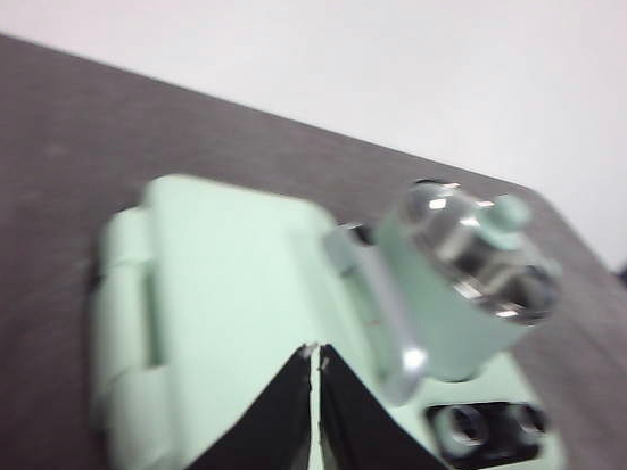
<question>Now determine: pixel <566, 180> or pixel <512, 62>, which is farther from the camera?</question>
<answer>Pixel <566, 180>, it's more distant.</answer>
<question>depth of pixel <97, 411></question>
<answer>I'd say 0.314 m.</answer>
<question>Pixel <110, 171>: more than 0.26 m from the lens or not? Yes or no?</question>
<answer>Yes.</answer>
<question>State how much farther from the camera pixel <184, 48> is than pixel <492, 299>.</question>
<answer>0.286 m.</answer>
<question>What depth would a depth sensor at the camera report for pixel <370, 163>?</question>
<answer>0.809 m or so.</answer>
